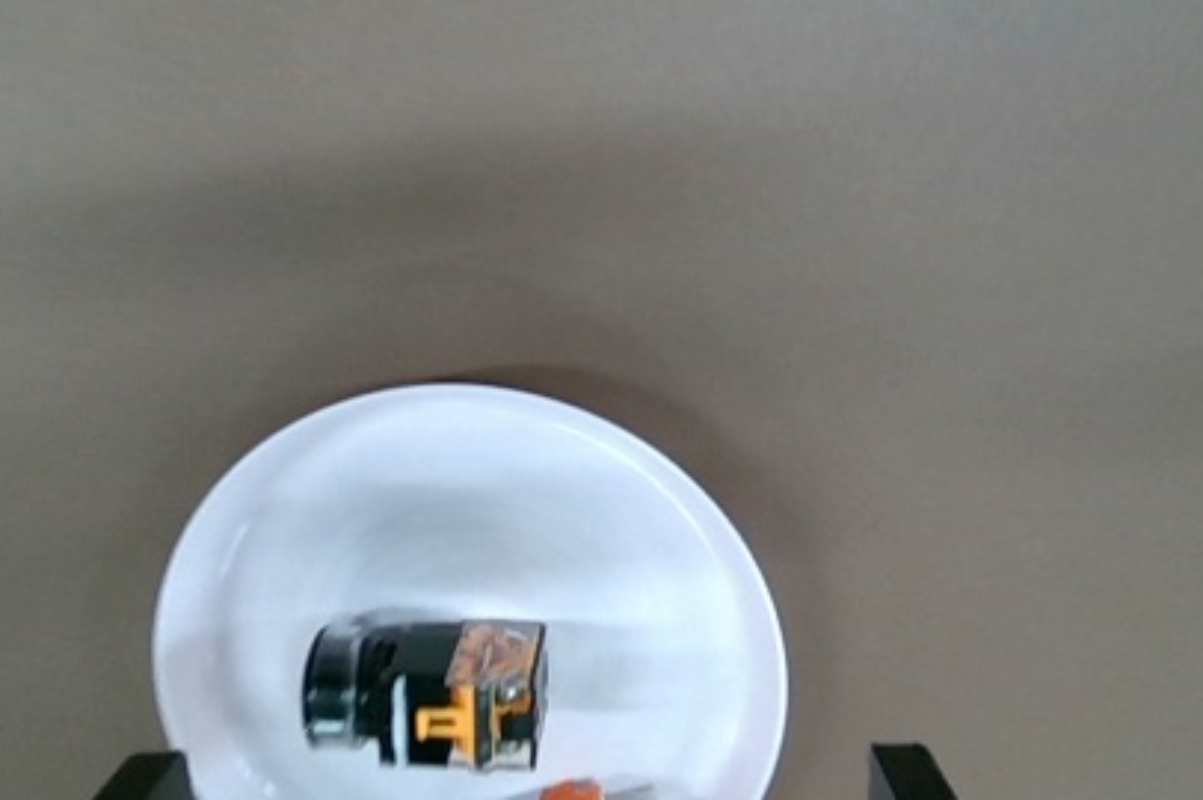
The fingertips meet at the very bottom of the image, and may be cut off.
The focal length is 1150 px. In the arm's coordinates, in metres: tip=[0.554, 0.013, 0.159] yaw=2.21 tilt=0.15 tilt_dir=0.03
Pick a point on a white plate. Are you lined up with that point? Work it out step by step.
White plate: at (442, 502)
Spot straight below the gripper: (608, 432)
Offset right in the picture ≈ -0.049 m
Offset up in the picture ≈ -0.024 m
Picture right, in the arm's axes = (cos(yaw), sin(yaw)) = (cos(2.21), sin(2.21)) = (-0.597, 0.803)
Picture up, in the arm's axes = (-sin(yaw), cos(yaw)) = (-0.803, -0.597)
Move = offset right × picture right + offset up × picture up = -0.049 × (-0.597, 0.803) + (-0.024) × (-0.803, -0.597) = (0.049, -0.025) m
Target = tip + move = (0.554, 0.013) + (0.049, -0.025) = (0.603, -0.012) m
Distance to move = √(0.049² + (-0.025)²) = 0.055 m
Lined up (within 0.02 m)? 0.055 ≥ 0.02, so no
